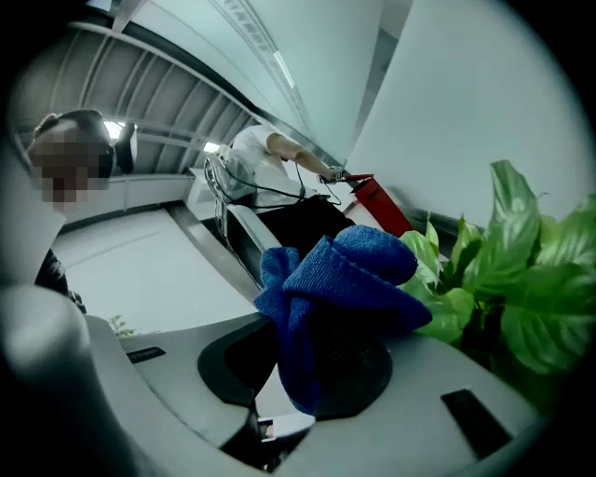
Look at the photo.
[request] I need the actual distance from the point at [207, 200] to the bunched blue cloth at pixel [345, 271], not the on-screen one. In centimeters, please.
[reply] About 386.7 cm
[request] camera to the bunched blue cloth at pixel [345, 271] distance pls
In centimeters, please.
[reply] About 7.6 cm
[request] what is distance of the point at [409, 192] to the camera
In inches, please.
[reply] About 29.0 in
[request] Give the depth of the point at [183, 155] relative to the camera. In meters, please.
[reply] About 2.129 m
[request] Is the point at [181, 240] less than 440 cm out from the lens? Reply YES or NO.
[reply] YES
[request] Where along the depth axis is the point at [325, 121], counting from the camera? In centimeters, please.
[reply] About 82.8 cm
